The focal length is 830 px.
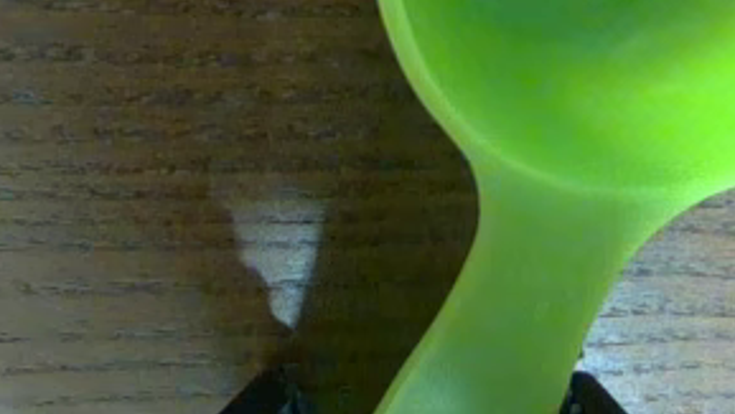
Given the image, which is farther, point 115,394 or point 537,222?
point 115,394

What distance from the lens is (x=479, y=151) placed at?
0.239ft

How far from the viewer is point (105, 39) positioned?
79 millimetres

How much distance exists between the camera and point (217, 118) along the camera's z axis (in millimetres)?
84

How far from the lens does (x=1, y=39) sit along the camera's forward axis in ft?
0.256

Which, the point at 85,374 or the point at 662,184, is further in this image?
the point at 85,374

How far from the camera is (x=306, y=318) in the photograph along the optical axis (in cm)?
9.6

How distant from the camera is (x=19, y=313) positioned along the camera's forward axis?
0.091m

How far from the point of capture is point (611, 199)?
0.242 feet

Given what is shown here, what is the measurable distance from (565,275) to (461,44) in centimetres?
2.4

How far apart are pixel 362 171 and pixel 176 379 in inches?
1.29

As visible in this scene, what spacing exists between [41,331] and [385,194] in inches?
1.56

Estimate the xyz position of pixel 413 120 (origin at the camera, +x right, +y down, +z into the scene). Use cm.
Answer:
(0.5, -0.9, 8.6)

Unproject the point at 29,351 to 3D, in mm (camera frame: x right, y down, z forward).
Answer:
(-36, 15, 94)

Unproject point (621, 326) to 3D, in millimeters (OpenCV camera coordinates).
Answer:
(32, 15, 102)

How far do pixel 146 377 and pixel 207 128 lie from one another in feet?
0.102

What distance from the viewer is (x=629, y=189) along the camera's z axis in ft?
0.239

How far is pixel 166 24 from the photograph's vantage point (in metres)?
0.079

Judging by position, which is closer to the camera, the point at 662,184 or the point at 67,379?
the point at 662,184

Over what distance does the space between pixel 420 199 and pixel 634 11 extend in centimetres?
3.0
